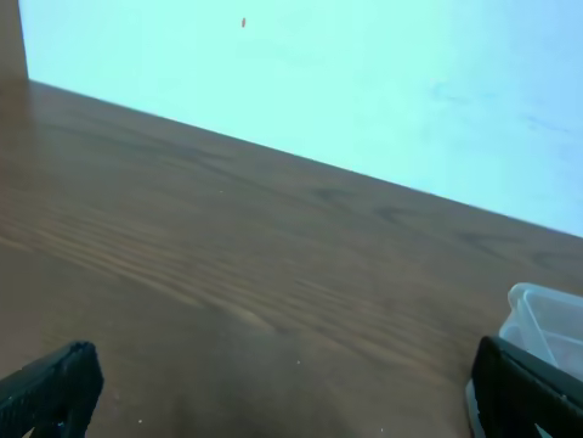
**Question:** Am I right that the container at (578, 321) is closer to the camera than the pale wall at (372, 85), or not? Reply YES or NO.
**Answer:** YES.

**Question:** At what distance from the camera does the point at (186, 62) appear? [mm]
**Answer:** Its depth is about 580 millimeters.

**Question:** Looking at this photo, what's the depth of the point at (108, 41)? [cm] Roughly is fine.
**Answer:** 59 centimeters or so.

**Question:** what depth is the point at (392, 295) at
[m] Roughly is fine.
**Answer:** I'd estimate 0.39 meters.

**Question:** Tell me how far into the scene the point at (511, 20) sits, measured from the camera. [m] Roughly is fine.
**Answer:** Maybe 0.48 meters.

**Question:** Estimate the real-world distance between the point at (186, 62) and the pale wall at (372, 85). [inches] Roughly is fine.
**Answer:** That's roughly 11 inches.

